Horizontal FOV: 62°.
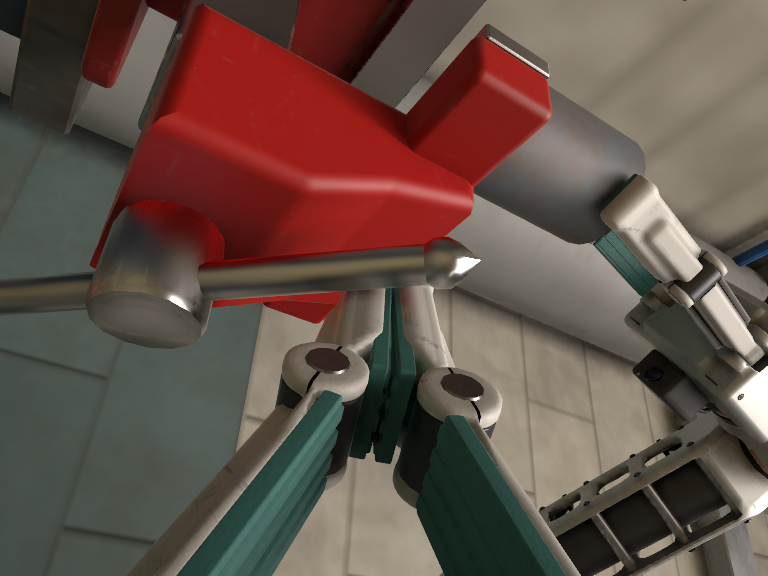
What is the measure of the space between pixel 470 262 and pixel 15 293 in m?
0.120

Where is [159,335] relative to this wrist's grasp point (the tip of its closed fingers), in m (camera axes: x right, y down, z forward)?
(-0.057, 0.002, -0.008)

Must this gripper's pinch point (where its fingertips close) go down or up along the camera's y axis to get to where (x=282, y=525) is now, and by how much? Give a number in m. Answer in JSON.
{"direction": "down", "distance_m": 0.028}

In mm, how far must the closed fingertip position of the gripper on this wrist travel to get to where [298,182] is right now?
44

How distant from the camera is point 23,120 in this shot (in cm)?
100.1

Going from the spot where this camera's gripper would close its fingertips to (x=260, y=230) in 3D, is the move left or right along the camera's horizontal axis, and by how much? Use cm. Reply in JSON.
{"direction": "left", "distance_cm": 3.4}

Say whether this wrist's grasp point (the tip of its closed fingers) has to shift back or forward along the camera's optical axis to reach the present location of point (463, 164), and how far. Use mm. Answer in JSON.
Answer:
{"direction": "forward", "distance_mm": 20}

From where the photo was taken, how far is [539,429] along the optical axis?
131.7cm

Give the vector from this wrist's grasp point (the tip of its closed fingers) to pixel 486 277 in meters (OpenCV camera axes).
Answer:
(0.195, -0.030, 1.043)

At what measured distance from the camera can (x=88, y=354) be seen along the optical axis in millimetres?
892

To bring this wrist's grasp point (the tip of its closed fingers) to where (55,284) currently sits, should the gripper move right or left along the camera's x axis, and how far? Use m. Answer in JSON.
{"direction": "left", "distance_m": 0.086}

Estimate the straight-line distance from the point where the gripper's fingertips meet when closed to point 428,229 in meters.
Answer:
0.044

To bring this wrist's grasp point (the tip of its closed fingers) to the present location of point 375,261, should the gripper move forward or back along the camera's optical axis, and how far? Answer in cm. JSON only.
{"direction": "back", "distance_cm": 2.2}

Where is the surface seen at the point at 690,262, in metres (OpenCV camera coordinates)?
(0.146, -0.012, 0.304)

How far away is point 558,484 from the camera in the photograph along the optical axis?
127.5 centimetres

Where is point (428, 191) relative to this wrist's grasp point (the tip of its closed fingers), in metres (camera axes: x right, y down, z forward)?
(0.013, -0.038, 0.015)

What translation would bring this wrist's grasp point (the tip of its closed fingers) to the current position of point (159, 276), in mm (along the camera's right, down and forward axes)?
(-53, -13, -20)

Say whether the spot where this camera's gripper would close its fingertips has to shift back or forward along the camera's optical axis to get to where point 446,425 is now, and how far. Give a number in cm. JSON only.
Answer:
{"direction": "back", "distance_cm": 5.5}
